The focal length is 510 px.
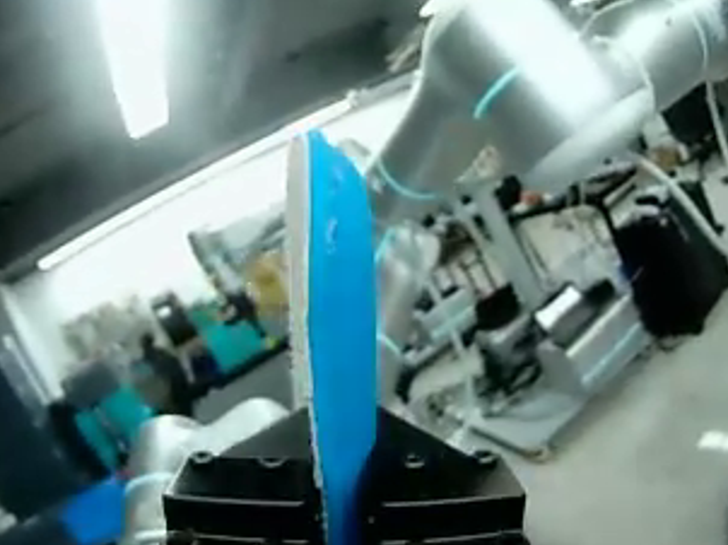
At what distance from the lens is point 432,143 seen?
474 millimetres

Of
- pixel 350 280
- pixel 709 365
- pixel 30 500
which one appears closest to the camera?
pixel 350 280

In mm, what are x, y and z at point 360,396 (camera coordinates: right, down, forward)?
(-1, 23, 95)

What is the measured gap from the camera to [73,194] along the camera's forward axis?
4424 mm

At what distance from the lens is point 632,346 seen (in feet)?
6.21

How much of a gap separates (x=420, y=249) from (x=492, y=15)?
35.4 centimetres

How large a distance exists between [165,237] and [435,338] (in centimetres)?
307.6

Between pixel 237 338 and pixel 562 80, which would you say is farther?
pixel 237 338

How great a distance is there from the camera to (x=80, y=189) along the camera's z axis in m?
4.45

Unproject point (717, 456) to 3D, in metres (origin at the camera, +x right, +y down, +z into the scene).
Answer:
(1.063, 0.579, 1.196)

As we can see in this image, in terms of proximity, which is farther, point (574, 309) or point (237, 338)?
point (237, 338)

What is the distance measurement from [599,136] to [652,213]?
69.63 inches

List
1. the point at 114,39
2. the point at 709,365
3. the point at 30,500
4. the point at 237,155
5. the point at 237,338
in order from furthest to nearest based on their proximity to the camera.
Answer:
the point at 237,155, the point at 237,338, the point at 114,39, the point at 709,365, the point at 30,500

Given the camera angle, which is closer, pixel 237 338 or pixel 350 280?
pixel 350 280

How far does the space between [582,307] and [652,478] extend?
77.3 cm

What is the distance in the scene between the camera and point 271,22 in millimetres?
3831

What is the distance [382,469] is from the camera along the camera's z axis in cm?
8.9

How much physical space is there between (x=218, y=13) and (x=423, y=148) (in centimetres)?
351.2

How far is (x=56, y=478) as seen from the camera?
4.860 ft

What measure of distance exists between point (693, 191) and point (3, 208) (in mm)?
5519

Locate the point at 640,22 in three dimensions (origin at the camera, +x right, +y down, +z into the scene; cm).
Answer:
(27.5, -23.7, 40.3)

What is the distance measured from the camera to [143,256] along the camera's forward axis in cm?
482.1

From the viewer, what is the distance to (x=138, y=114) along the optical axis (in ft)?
9.45
